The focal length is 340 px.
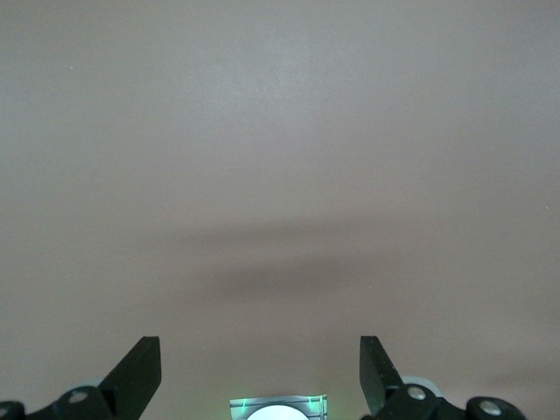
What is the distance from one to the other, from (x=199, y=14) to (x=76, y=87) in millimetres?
228

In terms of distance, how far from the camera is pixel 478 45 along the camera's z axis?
0.540 metres

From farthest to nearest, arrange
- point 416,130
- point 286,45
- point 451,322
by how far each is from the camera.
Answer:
point 451,322
point 416,130
point 286,45

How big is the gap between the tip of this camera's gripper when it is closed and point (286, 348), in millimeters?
526

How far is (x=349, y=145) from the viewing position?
0.570m

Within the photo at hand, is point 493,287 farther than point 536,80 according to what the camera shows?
Yes

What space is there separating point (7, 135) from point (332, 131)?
535 mm

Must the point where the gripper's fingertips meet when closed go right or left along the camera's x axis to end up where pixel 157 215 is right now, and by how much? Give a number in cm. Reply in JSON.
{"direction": "left", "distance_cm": 20.7}

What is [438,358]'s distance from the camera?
2.179 ft

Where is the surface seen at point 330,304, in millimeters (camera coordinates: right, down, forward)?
(89, 170, 634)

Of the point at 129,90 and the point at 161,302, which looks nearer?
the point at 129,90

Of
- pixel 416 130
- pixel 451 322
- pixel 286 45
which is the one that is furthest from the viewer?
pixel 451 322

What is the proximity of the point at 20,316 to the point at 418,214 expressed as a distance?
0.751 metres

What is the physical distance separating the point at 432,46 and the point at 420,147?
15.9cm

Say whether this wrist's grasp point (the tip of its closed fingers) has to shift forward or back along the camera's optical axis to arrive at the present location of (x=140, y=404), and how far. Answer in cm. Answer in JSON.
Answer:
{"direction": "back", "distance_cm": 3.7}

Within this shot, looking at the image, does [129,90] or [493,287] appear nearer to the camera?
[129,90]

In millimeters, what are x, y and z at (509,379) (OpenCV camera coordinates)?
(458, 334, 678)

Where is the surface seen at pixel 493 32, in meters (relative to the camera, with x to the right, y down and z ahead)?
(0.337, -0.289, 0.537)

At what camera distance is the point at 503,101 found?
22.07 inches

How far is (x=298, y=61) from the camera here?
53.9 centimetres

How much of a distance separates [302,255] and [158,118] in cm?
33.6

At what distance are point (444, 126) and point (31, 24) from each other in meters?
0.675

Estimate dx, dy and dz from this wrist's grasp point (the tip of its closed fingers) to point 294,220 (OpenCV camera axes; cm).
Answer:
(3.1, -5.0, 43.2)

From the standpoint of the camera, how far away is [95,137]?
1.829 ft

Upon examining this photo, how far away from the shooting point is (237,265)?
0.612 meters

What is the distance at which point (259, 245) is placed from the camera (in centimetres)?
60.6

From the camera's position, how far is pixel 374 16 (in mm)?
527
